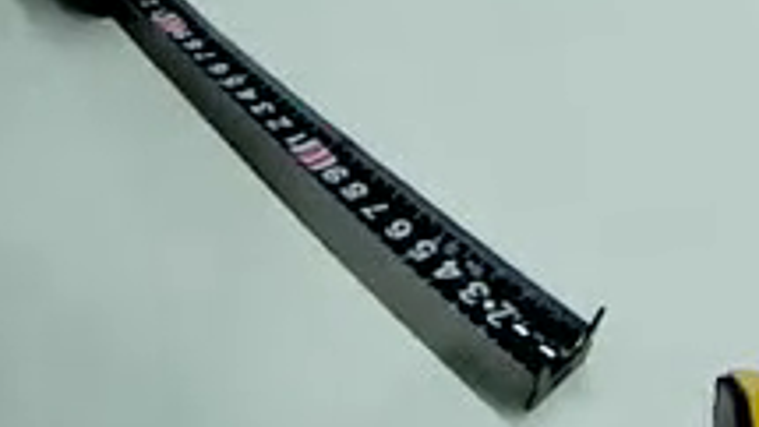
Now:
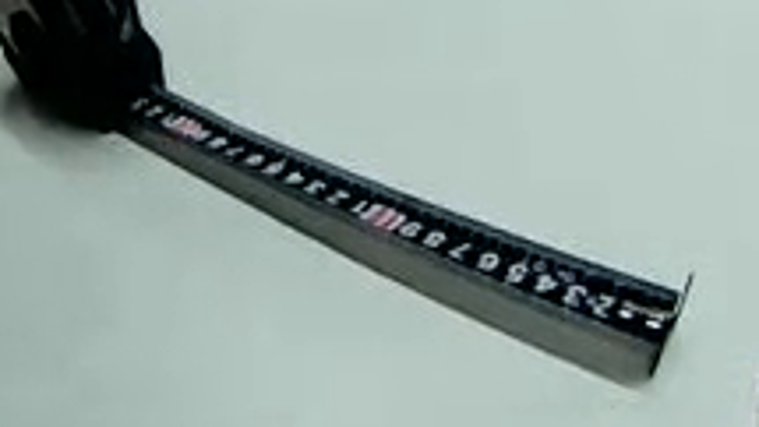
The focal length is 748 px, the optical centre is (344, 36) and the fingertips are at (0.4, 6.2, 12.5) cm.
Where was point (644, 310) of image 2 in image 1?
[542, 333]
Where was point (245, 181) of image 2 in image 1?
[204, 88]
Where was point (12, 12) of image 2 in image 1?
out of view
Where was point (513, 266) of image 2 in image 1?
[422, 241]
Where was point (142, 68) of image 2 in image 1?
out of view
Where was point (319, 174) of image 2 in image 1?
[272, 96]
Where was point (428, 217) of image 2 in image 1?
[358, 165]
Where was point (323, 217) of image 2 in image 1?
[261, 141]
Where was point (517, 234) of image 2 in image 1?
[440, 208]
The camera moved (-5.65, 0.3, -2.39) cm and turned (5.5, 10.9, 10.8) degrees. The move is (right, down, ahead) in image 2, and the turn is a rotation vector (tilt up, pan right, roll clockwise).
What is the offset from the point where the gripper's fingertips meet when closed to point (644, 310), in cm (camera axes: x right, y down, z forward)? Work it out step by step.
Match in image 1: (542, 333)
Lens distortion: too large to triangulate
Depth by eye ≈ 19.5 cm
Right of the camera ≈ 8.8 cm
Down from the camera ≈ 8.0 cm
From the fingertips = (right, down, depth) − fingertips = (8.8, 8.0, 19.5) − (0.4, 6.2, 12.5) = (8.4, 1.8, 7.0) cm
Would the fingertips close on that exact spot? no
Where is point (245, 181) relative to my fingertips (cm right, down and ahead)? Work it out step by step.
Match in image 1: (204, 88)
Lens distortion: small
Corrected for the turn = (204, 88) rotated by (-5.5, -10.9, -10.8) degrees = (68, 207)
Parallax in x = 68 − 245 = -177 px
Pixels from centre = 68 − 344 = -276 px
Depth = (focal length × move right − pixels from centre × move ahead) / parallax = (748 × (-5.65) − (-276) × (-2.39)) / (-177) = (-4226.2 − 659.64) / (-177) = -4885.84 / (-177) = 27.6 cm
Right of the camera ≈ -3.7 cm
Down from the camera ≈ 5.5 cm
From the fingertips = (right, down, depth) − fingertips = (-3.7, 5.5, 27.6) − (0.4, 6.2, 12.5) = (-4.1, -0.7, 15.1) cm
Would the fingertips close on that exact spot? no
